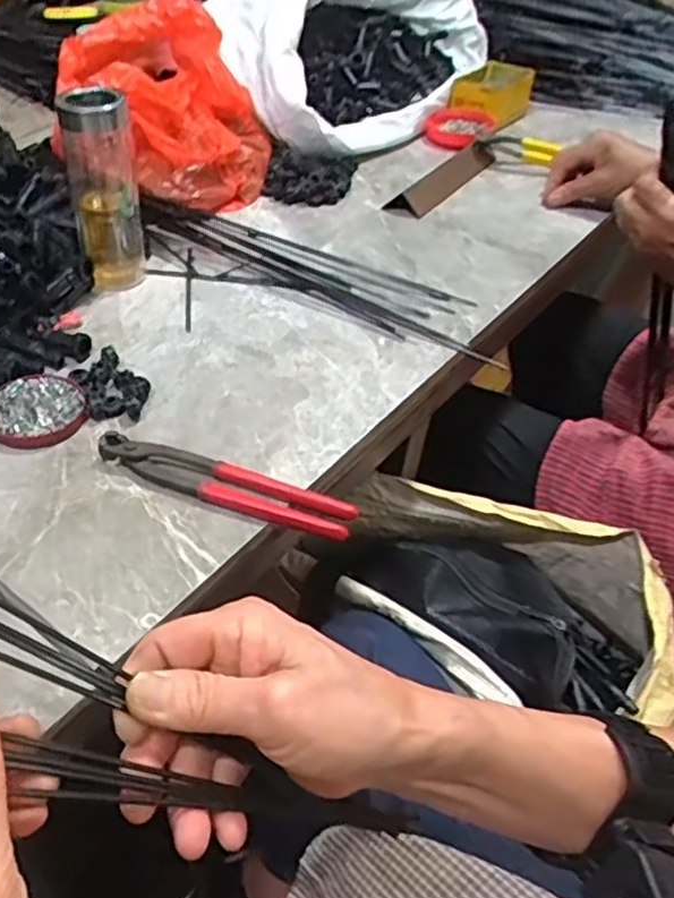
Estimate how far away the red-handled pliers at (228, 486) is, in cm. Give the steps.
Opposite edges: (98, 445), (353, 520)
True size across the line of sight ≈ 19.8 cm
Apparent size = sqrt((353 - 98)^2 + (520 - 445)^2) = 266 px
Focal length ≈ 730 px
Depth = focal length * true size / apparent size = 730 * 19.8 / 266 = 54.3 cm
